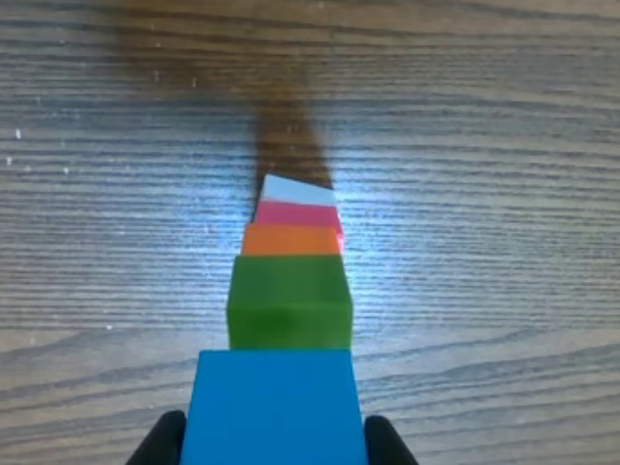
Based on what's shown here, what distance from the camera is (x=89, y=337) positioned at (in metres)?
0.233

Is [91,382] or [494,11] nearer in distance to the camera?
[494,11]

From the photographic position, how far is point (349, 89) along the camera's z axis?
0.678 feet

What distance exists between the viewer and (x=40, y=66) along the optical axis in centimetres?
19.8

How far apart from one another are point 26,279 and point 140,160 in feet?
0.220

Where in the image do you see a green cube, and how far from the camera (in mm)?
[290,306], 121 mm

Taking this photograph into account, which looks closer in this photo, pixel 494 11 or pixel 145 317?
pixel 494 11

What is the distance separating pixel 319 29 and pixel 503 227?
9.9 cm

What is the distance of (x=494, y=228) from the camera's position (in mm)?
227

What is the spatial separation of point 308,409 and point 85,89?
156 mm

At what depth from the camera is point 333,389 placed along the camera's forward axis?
0.303 ft

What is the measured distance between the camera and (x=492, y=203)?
0.223m

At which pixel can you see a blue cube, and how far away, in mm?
(272,422), 85 mm

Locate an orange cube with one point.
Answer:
(290, 241)

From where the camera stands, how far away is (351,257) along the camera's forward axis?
0.227m

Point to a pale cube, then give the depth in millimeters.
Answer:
(299, 190), 208 millimeters

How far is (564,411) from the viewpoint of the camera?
25.7cm

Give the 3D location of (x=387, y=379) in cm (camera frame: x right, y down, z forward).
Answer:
(3.2, 6.2, 24.7)

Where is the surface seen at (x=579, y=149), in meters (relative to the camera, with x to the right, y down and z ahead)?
(0.096, -0.030, 0.218)

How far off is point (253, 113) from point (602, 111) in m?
0.122

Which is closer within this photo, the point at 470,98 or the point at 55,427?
the point at 470,98
